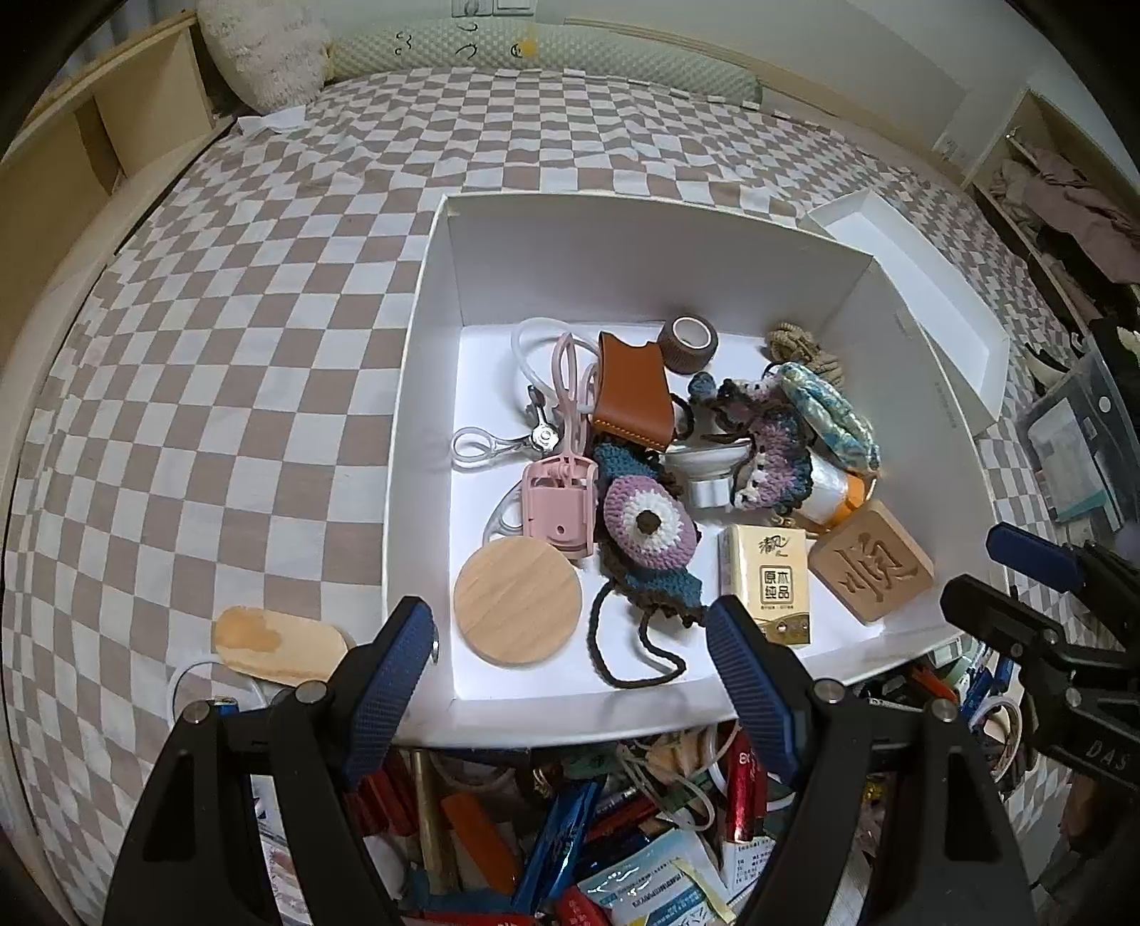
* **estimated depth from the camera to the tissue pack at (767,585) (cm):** 22.7
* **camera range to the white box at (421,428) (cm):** 18.4
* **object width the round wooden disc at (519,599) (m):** 0.067
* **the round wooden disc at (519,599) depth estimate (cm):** 22.1
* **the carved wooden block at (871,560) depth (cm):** 22.7
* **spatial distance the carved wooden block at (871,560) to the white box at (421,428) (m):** 0.271
